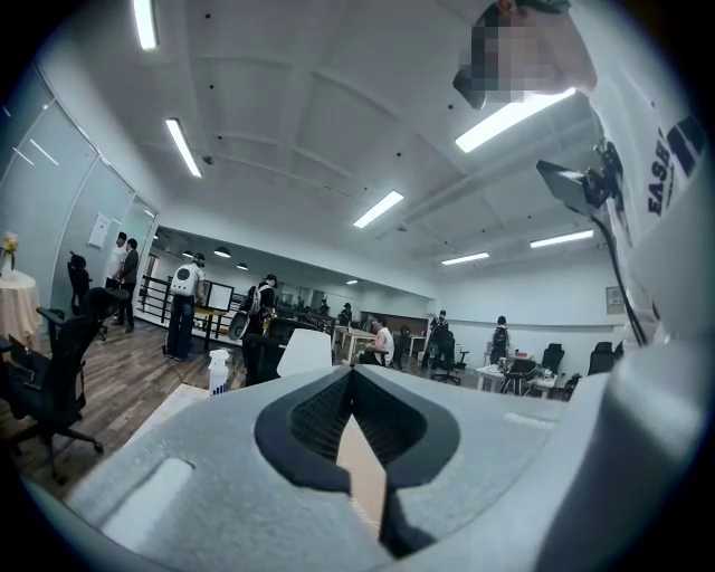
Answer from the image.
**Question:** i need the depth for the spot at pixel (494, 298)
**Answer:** ~3.84 meters

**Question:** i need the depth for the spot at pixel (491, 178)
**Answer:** ~1.94 meters

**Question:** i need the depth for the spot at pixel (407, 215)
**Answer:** ~3.51 meters

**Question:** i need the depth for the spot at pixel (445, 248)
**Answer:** ~4.40 meters

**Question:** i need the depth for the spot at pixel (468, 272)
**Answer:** ~4.66 meters

